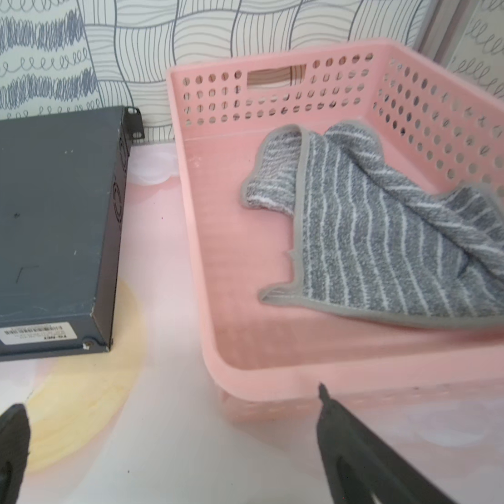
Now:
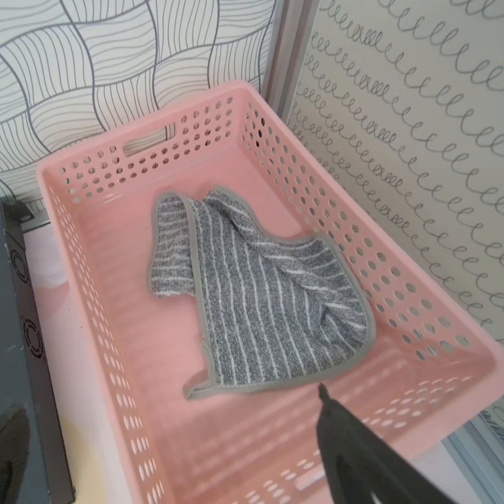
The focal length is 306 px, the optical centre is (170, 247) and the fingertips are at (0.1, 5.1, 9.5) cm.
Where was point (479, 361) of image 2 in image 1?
out of view
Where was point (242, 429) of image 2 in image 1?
[327, 351]
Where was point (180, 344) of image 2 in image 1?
[264, 255]
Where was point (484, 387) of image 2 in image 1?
out of view
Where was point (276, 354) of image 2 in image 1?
[389, 288]
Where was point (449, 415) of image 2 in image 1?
out of view
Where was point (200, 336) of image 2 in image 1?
[290, 251]
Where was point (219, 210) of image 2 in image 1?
[339, 145]
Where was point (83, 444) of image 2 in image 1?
[134, 308]
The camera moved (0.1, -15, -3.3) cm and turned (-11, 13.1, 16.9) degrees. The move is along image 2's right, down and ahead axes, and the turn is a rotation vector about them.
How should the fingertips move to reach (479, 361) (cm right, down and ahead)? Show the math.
In image 1: out of view, so can't triangulate
Estimated depth: about 21.1 cm
Right of the camera: about 21.4 cm
Down from the camera: about 7.3 cm
From the fingertips = (right, down, depth) - fingertips = (21.4, 7.3, 21.1) - (0.1, 5.1, 9.5) = (21.3, 2.2, 11.6) cm
Would the fingertips close on that exact spot? no
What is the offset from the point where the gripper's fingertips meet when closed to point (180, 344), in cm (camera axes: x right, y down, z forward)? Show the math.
In image 1: (264, 255)
Lens distortion: small
With the camera's turn undone = (264, 255) rotated by (11, -13.1, -16.9) degrees = (183, 180)
Shift in y = 180 - 344 = -164 px
Pixels from centre = 180 - 247 = -67 px
Depth = (focal length * move down - pixels from centre * move ahead) / shift = (306 * (-15) - (-67) * (-3.3)) / (-164) = (-4590 - 221.1) / (-164) = -4811.1 / (-164) = 29.3 cm
Right of the camera: about 1.0 cm
Down from the camera: about 8.7 cm
From the fingertips = (right, down, depth) - fingertips = (1.0, 8.7, 29.3) - (0.1, 5.1, 9.5) = (0.9, 3.6, 19.8) cm
Would the fingertips close on that exact spot? no
